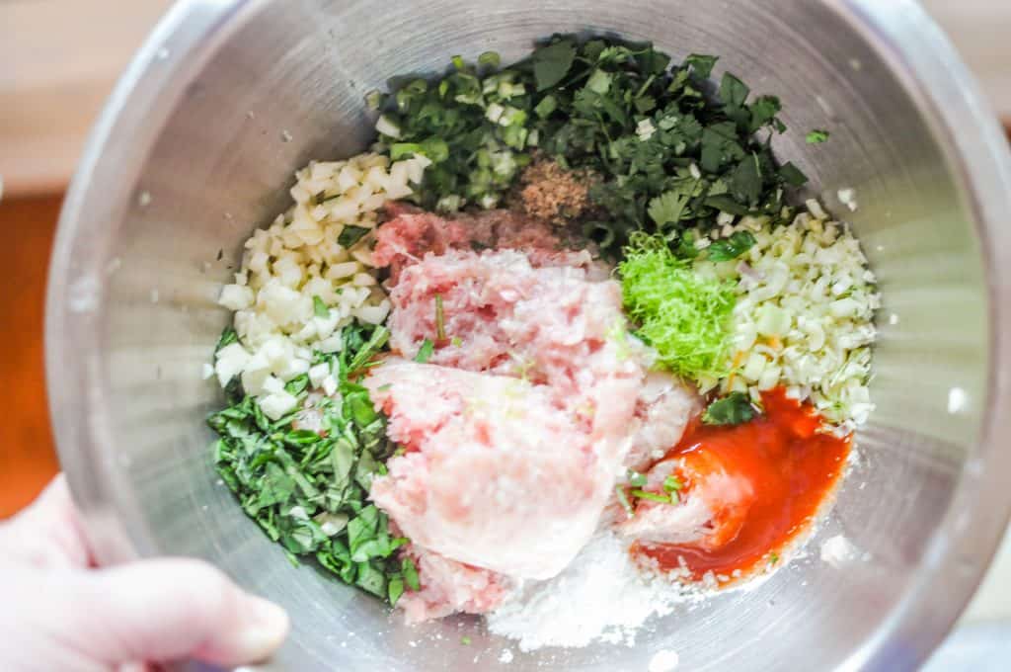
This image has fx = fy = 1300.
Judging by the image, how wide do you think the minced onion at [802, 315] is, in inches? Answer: The span of the minced onion at [802, 315] from edge to edge is 1.6 in.
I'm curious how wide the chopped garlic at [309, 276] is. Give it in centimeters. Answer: The chopped garlic at [309, 276] measures 4.3 cm across.
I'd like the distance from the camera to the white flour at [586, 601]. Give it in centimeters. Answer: The range from the camera to the white flour at [586, 601] is 35.4 cm.
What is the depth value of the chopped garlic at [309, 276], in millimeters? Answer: The range from the camera to the chopped garlic at [309, 276] is 359 mm.
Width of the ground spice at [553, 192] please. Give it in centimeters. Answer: A grasp on the ground spice at [553, 192] requires a jaw opening of about 2.0 cm.
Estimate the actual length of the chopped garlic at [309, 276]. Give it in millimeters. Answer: Taking its longest dimension, the chopped garlic at [309, 276] measures about 83 mm.
